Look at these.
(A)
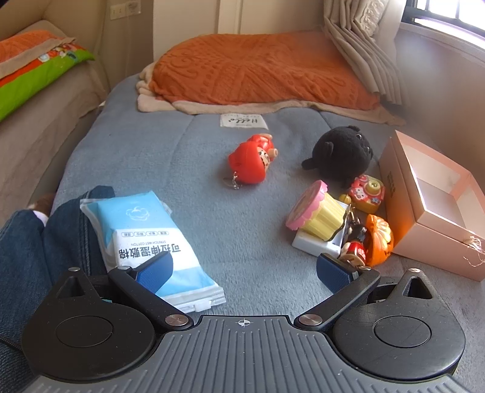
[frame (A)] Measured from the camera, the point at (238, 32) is 61.6 cm away.
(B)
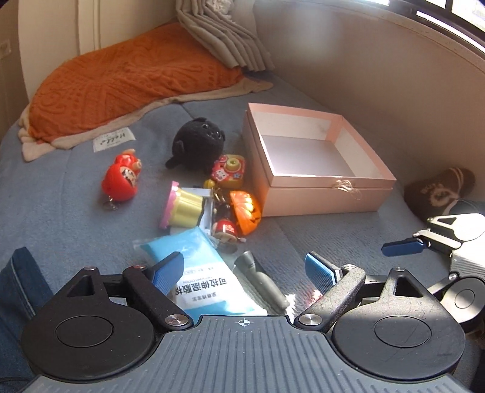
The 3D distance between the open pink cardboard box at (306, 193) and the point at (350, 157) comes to 18.8 cm.
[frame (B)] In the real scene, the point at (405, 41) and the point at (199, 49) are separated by 53.5 cm, point to point.
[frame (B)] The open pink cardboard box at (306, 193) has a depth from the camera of 26.5 cm.
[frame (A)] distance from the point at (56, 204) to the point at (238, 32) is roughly 73.4 cm
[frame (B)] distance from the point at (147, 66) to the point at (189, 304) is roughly 59.2 cm
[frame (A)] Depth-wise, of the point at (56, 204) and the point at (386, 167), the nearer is the point at (56, 204).
